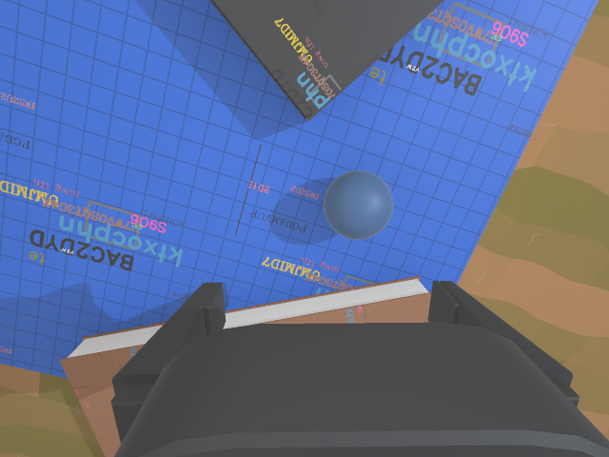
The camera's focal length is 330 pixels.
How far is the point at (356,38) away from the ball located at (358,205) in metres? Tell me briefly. 0.080 meters
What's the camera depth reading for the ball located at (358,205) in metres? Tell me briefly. 0.169 meters.
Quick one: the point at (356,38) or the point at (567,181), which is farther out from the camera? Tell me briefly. Probably the point at (567,181).
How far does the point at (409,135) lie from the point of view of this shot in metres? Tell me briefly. Estimated at 0.198 meters.
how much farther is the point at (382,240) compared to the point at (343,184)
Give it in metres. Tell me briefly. It's 0.042 meters deeper.
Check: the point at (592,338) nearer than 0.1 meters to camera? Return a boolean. False
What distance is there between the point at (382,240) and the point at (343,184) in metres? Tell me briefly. Roughly 0.061 meters in a straight line.
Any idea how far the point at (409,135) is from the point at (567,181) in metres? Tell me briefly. Around 0.110 meters, point to point.
